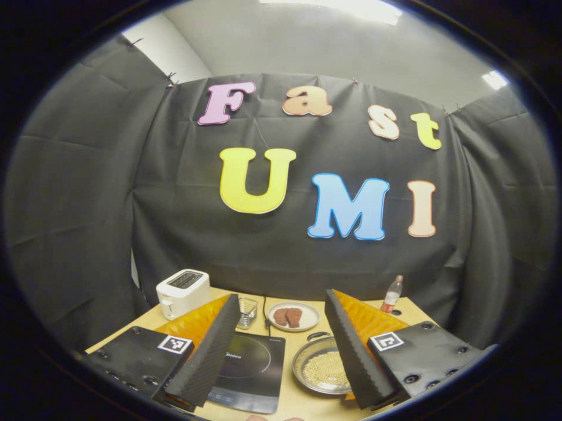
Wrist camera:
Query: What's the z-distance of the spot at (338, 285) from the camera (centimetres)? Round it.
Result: 83
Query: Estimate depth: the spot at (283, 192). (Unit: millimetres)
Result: 810
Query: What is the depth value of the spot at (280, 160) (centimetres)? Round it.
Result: 81
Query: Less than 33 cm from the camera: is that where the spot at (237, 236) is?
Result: No
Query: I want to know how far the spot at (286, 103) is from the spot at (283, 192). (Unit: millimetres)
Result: 541
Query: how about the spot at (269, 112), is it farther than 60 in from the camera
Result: No
